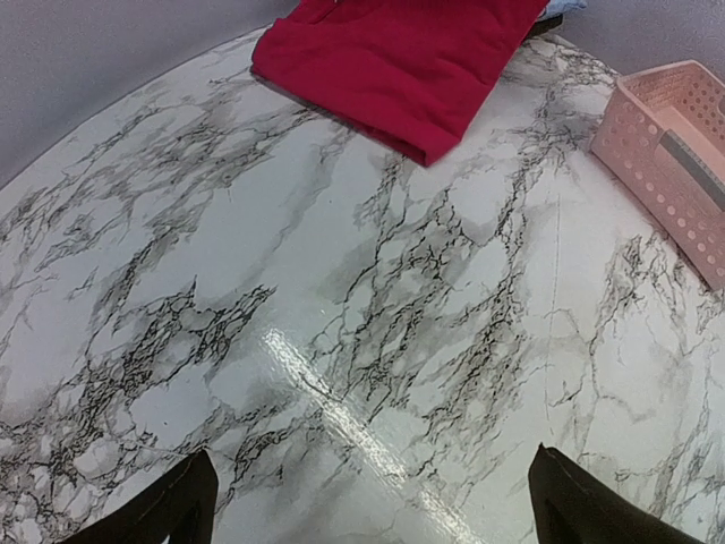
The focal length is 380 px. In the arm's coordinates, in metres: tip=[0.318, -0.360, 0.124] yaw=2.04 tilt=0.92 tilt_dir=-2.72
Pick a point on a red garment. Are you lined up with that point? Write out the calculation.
Red garment: at (406, 68)
Spot straight below the gripper: (361, 472)
Offset right in the image ≈ 0.037 m
Offset up in the image ≈ 0.304 m
Image right, in the arm's axes = (cos(yaw), sin(yaw)) = (cos(2.04), sin(2.04)) = (-0.452, 0.892)
Image up, in the arm's axes = (-sin(yaw), cos(yaw)) = (-0.892, -0.452)
Move = offset right · image right + offset up · image up = 0.037 · (-0.452, 0.892) + 0.304 · (-0.892, -0.452) = (-0.288, -0.104) m
New position = tip + move = (0.318, -0.360) + (-0.288, -0.104) = (0.030, -0.464) m
Length of the move = √((-0.288)² + (-0.104)²) = 0.306 m
Lined up (within 0.02 m)? 0.306 ≥ 0.02, so no
